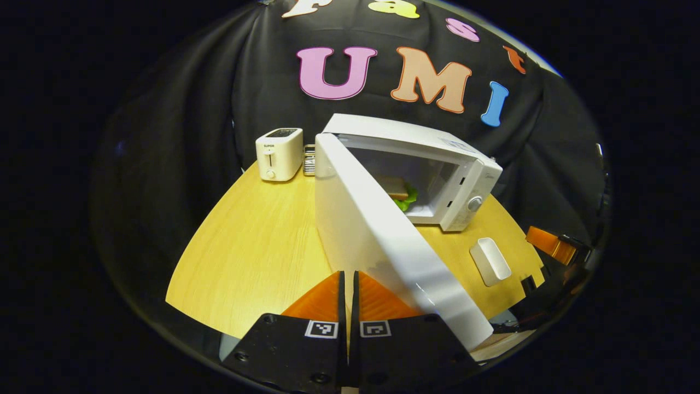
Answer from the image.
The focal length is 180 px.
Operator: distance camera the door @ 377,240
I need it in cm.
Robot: 12.4
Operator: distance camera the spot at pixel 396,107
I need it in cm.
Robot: 59.9
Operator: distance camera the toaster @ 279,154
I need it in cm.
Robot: 49.5
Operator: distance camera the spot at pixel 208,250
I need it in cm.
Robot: 28.8
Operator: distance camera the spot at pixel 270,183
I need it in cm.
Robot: 55.6
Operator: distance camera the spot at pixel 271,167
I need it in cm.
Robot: 51.5
